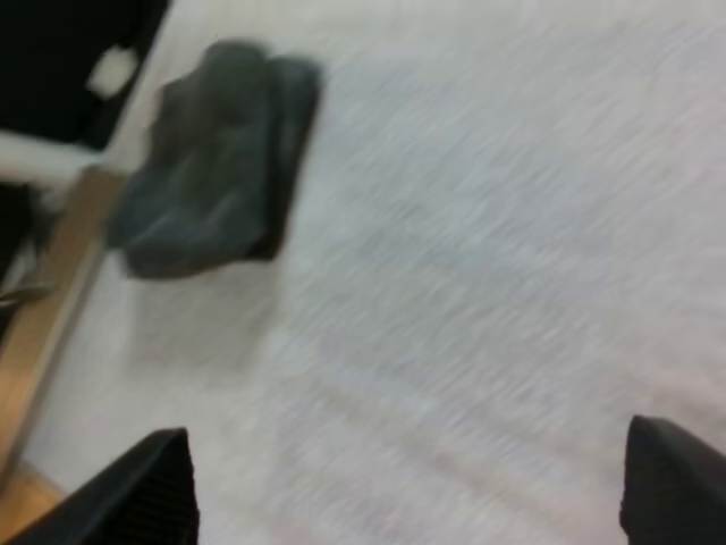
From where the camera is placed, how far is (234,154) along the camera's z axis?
489 millimetres

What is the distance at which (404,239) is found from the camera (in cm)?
43.6

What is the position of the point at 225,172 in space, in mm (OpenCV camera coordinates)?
(-104, -79, 492)

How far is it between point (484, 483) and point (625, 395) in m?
0.084

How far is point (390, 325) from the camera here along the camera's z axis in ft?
1.386

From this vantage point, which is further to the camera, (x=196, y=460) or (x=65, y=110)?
(x=65, y=110)

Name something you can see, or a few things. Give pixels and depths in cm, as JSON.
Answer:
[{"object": "folded towel", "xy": [217, 159], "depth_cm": 49.9}]

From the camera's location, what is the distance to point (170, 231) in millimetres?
511

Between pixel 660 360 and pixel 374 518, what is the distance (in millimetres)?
176

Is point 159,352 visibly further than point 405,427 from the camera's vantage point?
Yes

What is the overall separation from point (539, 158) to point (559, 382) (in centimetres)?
12.9

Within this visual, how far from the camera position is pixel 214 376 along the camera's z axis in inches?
19.63

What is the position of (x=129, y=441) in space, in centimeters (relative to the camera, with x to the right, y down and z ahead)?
(-18.5, 12.1, 53.4)

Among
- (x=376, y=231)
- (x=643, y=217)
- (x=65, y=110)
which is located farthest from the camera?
(x=65, y=110)

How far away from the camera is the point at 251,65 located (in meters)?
0.511

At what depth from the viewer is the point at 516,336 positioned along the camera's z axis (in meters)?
0.372

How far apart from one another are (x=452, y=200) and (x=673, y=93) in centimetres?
13.2

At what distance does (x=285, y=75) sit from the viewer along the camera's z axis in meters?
0.518
